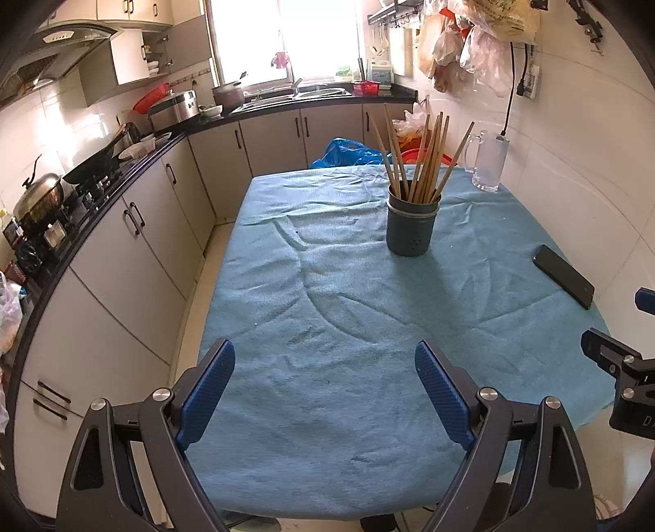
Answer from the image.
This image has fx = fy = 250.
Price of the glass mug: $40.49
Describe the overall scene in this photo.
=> The photo shows a kitchen with pale cabinets and a dark countertop running along the left and back walls, with a bright window above the sink. A cloth-covered table fills the middle, holding a few items. Black gripper parts with blue pads reach in from the bottom and right edges.
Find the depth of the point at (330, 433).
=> Roughly 8.8 inches.
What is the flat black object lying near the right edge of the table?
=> It is a black smartphone.
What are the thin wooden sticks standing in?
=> They are standing in a dark grey cylindrical cup.
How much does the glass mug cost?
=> $40.49
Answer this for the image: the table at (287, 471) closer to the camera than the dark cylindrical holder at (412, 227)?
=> yes
